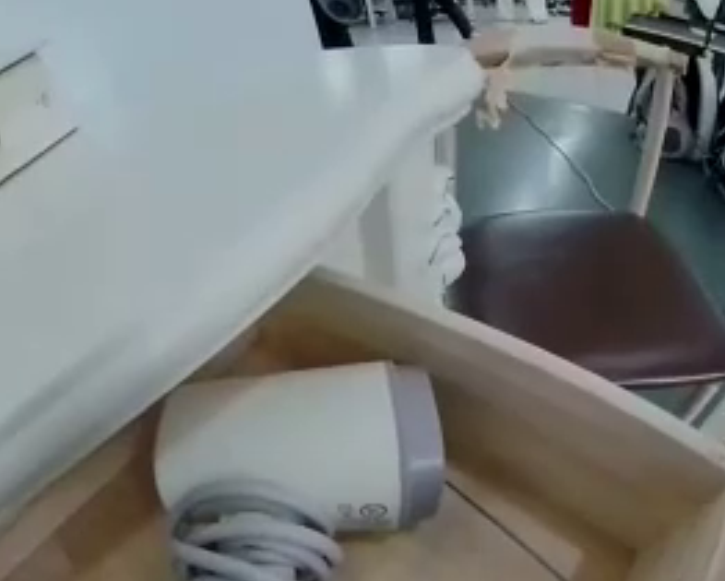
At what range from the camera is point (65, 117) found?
0.327 m

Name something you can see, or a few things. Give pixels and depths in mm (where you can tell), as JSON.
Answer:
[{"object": "hair dryer", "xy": [291, 452], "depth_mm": 152}, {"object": "pulled-out drawer", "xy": [684, 538]}]

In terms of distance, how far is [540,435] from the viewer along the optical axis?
0.174m

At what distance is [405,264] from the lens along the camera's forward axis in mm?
319

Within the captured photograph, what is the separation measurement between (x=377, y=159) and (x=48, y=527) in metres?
0.279

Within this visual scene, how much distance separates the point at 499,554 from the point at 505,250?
1.927ft

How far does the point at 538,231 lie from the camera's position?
29.76 inches

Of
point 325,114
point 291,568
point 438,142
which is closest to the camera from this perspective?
point 291,568

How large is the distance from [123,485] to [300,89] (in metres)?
0.284

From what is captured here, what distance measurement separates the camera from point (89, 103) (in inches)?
17.20

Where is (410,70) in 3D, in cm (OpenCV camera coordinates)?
(3.5, -13.4, 26.8)

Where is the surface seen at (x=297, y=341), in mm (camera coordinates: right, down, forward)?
(-36, 28, 239)

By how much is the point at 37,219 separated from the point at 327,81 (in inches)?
8.15

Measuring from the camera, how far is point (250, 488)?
14.0 centimetres

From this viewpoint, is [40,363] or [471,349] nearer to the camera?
[40,363]

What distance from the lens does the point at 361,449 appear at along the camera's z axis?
15.6 cm

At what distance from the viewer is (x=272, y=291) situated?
15.2 cm

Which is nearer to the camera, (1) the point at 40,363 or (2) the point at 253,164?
(1) the point at 40,363
